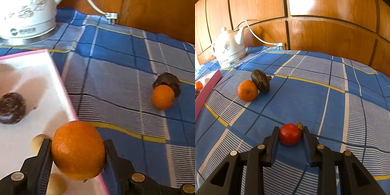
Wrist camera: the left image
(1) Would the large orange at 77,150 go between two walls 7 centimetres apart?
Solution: Yes.
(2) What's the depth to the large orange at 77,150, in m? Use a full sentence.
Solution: The camera sees the large orange at 77,150 at a depth of 0.100 metres.
